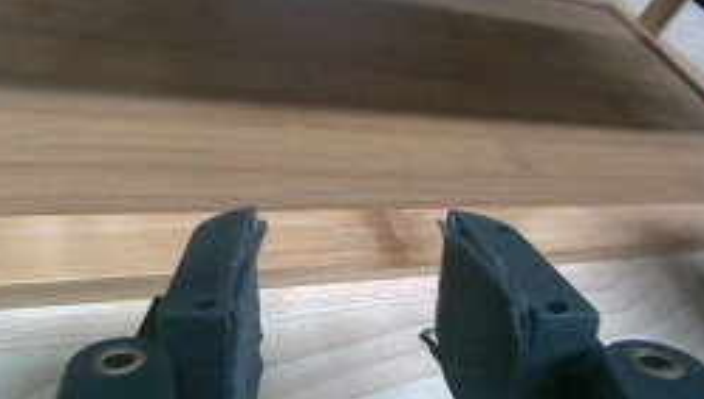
closest between the bottom shelf seen at (x=261, y=145) and the spot at pixel (x=552, y=15) - The bottom shelf seen at (x=261, y=145)
the spot at pixel (x=185, y=391) z-depth - 7.5 centimetres
line length the spot at pixel (x=49, y=278) to the bottom shelf seen at (x=261, y=145) - 8.9 centimetres
range to the spot at pixel (x=213, y=106) - 20.9 centimetres
real distance the spot at pixel (x=202, y=241) to the spot at pixel (x=185, y=391) - 2.5 centimetres
spatial distance the spot at pixel (x=91, y=360) to the spot at pixel (x=213, y=106) - 15.1 centimetres
camera range to the spot at pixel (x=91, y=360) - 6.8 centimetres
depth to the spot at pixel (x=49, y=278) - 13.2 centimetres
